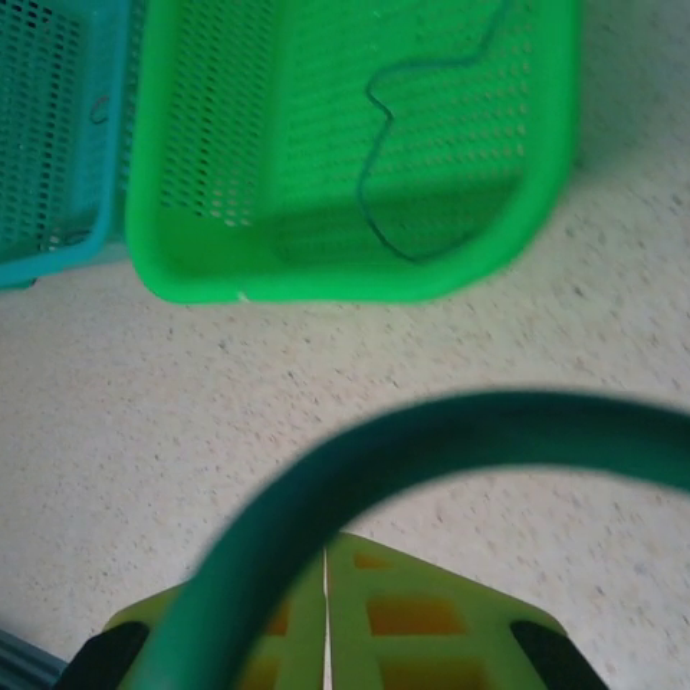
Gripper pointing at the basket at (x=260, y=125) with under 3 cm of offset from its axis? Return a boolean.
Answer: False
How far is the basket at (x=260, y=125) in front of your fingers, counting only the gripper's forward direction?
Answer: About 366 mm
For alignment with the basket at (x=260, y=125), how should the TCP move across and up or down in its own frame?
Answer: Left by 45 mm, then up by 39 mm
